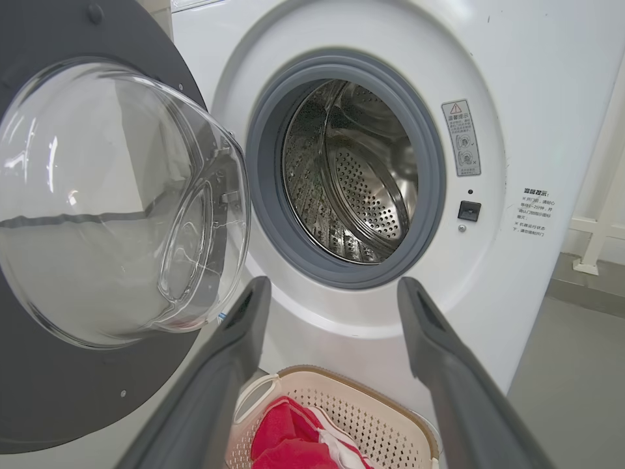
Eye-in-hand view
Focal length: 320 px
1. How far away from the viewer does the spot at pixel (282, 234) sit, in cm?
Approximately 58.8 cm
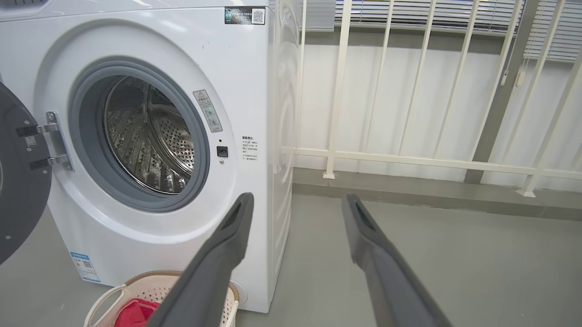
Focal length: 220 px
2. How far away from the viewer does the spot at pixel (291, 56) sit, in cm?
Approximately 57.6 cm
